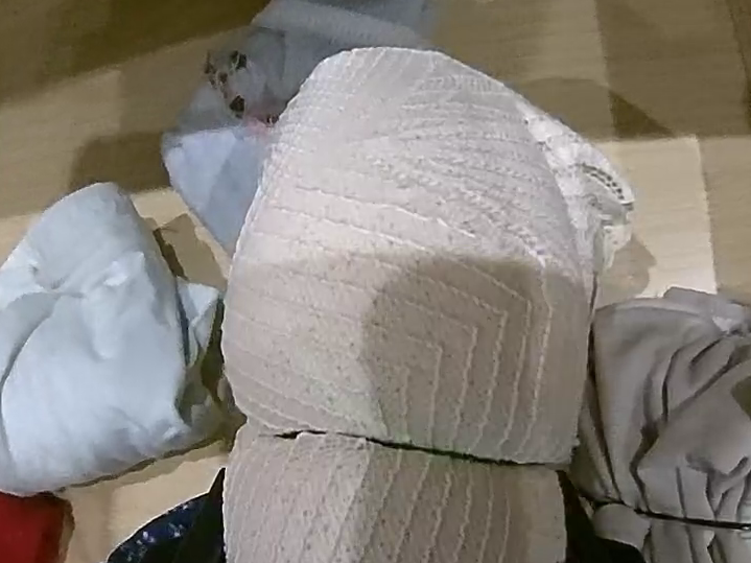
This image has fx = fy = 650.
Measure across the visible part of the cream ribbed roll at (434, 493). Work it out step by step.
Real size ≈ 5.7 cm
Edges: (228, 457), (564, 516)
Apparent size = sqrt((564 - 228)^2 + (516 - 457)^2) = 341 px
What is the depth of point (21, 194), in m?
0.22
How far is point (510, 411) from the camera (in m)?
0.10
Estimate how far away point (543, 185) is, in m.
0.11
